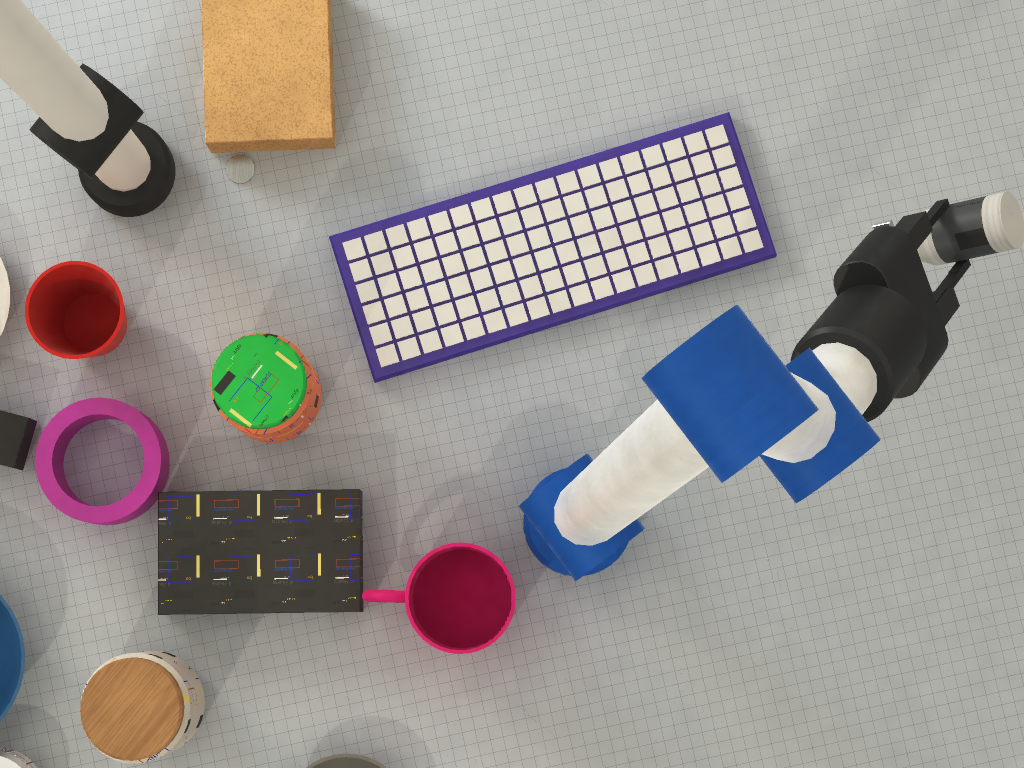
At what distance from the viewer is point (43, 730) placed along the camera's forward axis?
1824 mm

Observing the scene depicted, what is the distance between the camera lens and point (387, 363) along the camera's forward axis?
6.037 feet

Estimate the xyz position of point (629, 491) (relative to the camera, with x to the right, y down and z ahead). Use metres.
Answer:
(0.078, 0.072, 1.456)

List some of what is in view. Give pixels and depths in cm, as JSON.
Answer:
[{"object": "jar", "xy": [265, 388], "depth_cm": 173.2}, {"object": "coin", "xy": [240, 169], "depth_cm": 187.1}]

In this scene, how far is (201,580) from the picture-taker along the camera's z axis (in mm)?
1799

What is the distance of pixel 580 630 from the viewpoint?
6.021 ft

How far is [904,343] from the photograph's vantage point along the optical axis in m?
1.477

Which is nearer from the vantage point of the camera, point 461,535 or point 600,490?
point 600,490

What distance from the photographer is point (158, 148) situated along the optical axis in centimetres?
183.9

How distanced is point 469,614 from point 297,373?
0.857 feet

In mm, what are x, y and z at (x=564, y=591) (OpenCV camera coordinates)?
(44, 174, 1838)

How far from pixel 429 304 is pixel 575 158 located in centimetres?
17.9

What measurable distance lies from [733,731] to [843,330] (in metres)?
0.496

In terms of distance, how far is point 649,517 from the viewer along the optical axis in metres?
1.845

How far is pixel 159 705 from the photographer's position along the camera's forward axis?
1.713m

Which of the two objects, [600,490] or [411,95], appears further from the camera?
[411,95]

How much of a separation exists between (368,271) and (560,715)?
1.333ft
